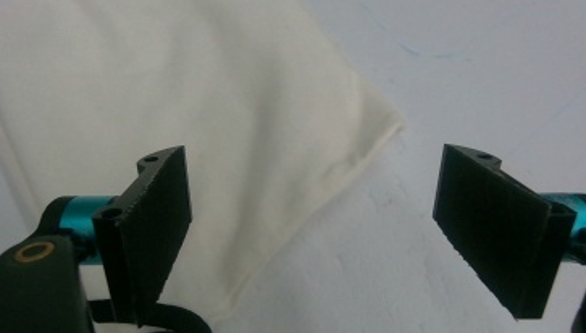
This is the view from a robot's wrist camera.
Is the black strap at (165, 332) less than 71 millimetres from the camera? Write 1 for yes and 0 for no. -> 0
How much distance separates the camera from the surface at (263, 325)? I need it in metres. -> Around 0.169 metres.
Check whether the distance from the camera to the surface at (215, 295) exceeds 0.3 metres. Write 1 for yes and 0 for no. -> 0
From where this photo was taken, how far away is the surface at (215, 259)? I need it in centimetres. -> About 17.5 centimetres.
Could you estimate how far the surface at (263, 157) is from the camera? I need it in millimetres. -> Roughly 195 millimetres from the viewpoint.
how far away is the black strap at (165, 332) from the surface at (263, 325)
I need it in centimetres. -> Best guess: 4.6 centimetres.
